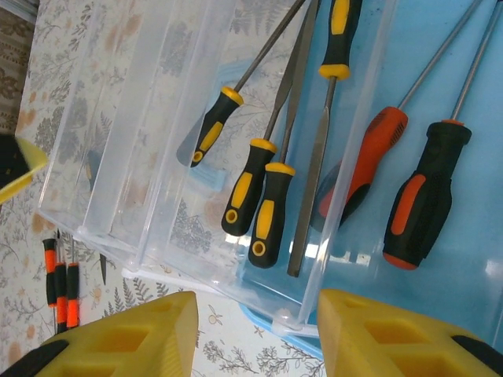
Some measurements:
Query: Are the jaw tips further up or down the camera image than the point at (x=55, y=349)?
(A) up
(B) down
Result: A
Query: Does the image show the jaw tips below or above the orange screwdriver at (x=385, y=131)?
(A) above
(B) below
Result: B
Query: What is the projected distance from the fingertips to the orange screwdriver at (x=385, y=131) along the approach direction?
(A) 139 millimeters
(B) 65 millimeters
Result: A
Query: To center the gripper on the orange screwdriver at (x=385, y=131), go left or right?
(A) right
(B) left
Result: A
